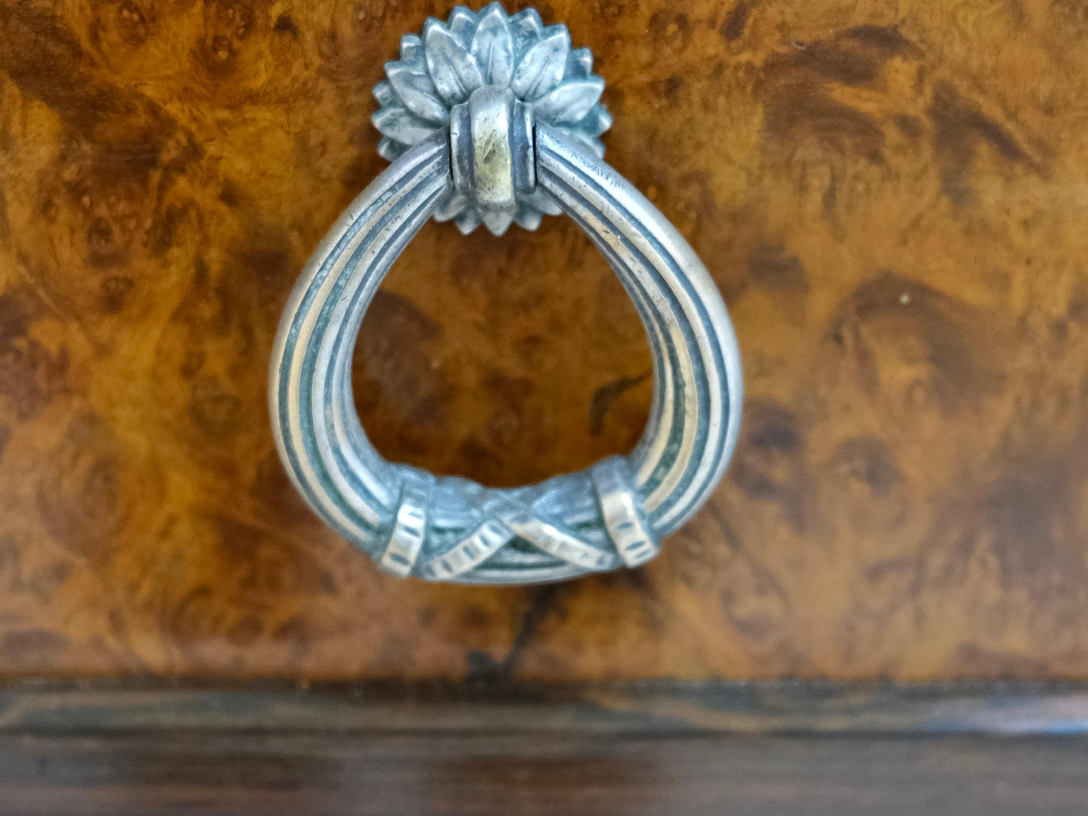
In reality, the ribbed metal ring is 5.1 centimetres wide.
